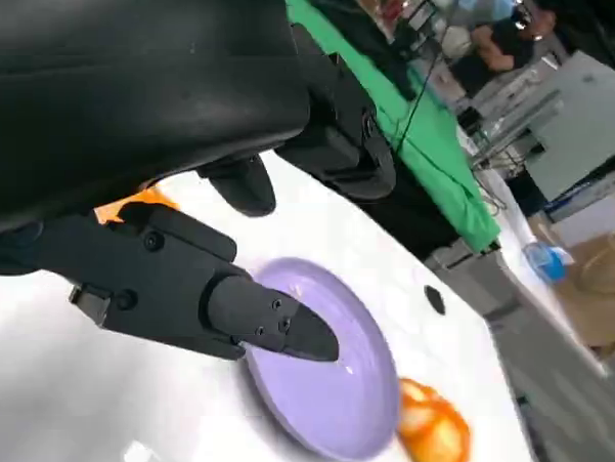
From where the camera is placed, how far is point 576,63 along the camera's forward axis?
1.25m

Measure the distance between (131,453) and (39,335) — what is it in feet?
0.29

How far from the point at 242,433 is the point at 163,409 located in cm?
6.2

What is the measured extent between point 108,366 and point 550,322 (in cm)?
109.4

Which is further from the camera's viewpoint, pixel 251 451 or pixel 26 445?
pixel 251 451

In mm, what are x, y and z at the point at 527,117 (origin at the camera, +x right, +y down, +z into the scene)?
(716, -371, 1292)

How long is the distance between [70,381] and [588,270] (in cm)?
134.3

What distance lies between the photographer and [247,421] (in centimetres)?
29.8

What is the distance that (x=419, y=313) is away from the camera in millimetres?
610

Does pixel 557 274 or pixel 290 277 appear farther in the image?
pixel 557 274

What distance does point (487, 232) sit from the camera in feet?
2.88

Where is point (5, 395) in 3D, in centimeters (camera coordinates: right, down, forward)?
(-15.7, 8.6, 20.9)

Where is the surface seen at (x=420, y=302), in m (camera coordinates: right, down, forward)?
(0.179, 0.115, 0.638)

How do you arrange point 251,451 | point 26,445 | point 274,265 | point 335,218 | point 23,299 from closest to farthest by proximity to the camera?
point 26,445 → point 23,299 → point 251,451 → point 274,265 → point 335,218

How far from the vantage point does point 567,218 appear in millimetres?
6092

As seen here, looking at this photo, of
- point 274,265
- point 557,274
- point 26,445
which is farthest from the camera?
point 557,274

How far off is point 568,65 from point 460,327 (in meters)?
1.09

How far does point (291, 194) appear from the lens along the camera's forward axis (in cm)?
54.5

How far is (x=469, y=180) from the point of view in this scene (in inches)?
39.20

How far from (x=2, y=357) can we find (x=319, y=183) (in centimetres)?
47.2

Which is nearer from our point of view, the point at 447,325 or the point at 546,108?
the point at 447,325

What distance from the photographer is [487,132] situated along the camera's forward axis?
158.3 cm

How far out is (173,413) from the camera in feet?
0.87
